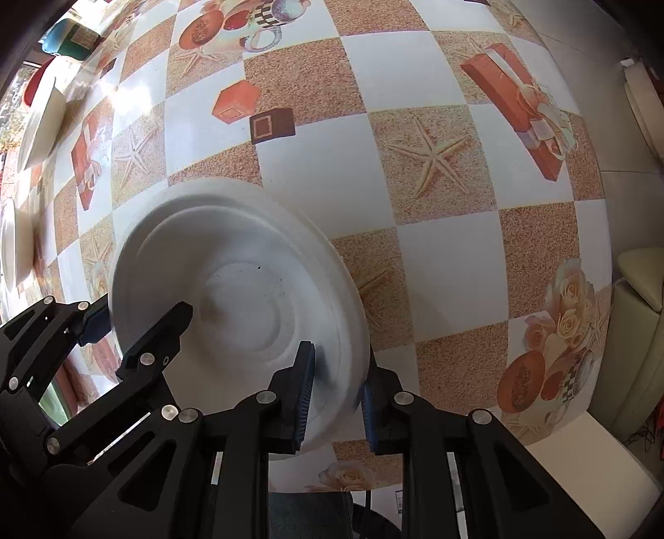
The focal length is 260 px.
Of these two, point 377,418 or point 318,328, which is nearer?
point 377,418

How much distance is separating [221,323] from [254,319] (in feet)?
0.069

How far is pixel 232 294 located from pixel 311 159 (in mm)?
77

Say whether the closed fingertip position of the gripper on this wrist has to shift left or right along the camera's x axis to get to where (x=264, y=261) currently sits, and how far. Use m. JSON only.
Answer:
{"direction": "left", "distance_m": 0.034}

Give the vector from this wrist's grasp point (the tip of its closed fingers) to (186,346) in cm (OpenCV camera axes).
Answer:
(-8.9, 0.1, 0.1)

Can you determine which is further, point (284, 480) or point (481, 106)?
point (284, 480)

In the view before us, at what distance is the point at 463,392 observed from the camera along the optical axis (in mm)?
126

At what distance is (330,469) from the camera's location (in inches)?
5.61

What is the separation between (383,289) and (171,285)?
113mm

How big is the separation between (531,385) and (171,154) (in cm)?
26.7

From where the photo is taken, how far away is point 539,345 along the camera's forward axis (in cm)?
11.8

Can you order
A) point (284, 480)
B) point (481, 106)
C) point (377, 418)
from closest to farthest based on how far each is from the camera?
1. point (377, 418)
2. point (481, 106)
3. point (284, 480)

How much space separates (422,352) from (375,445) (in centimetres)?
6.9

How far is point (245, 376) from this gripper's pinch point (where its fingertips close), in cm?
5.4

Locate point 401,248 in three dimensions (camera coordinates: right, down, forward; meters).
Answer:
(0.031, -0.016, 0.115)

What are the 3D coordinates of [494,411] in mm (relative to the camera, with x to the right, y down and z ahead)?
(104, 84, 128)

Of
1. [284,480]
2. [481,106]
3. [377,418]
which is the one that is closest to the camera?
[377,418]

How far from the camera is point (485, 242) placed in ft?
0.366

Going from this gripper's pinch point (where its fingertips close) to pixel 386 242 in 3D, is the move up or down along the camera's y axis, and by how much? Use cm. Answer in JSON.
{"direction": "up", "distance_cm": 5.5}

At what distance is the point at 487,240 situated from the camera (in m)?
0.111

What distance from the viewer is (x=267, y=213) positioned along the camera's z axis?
90 millimetres

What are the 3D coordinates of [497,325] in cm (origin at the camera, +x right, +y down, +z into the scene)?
(8.9, 2.3, 11.8)

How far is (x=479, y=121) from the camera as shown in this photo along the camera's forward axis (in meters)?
0.100

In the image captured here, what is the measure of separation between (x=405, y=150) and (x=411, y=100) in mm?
31

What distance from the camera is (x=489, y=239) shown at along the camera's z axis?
111 millimetres

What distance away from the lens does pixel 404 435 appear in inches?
2.49
